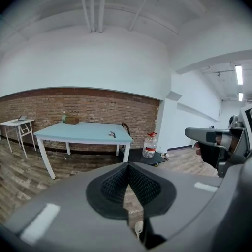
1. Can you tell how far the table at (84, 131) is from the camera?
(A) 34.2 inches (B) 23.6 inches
A
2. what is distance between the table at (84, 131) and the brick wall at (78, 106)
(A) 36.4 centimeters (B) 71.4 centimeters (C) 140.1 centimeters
B
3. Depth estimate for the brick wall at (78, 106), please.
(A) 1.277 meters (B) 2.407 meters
A
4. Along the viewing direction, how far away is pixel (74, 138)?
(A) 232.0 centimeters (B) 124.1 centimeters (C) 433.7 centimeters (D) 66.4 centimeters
D
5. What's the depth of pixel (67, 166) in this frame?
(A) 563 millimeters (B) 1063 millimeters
B
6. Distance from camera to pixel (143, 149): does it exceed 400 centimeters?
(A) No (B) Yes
A
